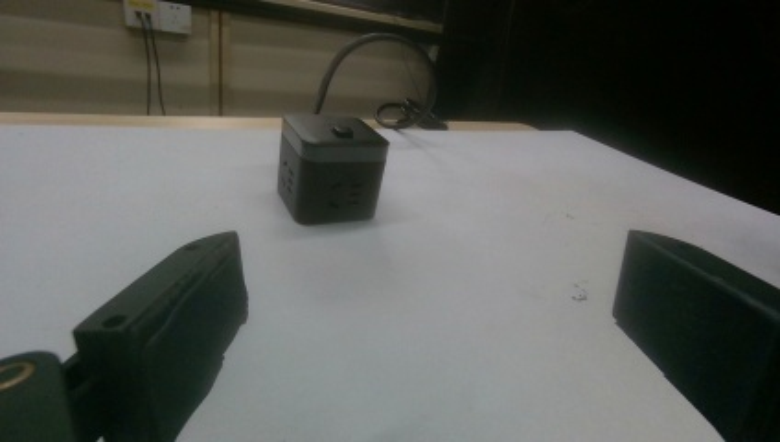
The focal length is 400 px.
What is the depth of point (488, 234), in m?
0.303
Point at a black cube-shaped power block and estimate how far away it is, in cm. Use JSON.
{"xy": [332, 150], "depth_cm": 24.2}
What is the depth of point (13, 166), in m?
0.253
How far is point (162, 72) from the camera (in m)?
1.276
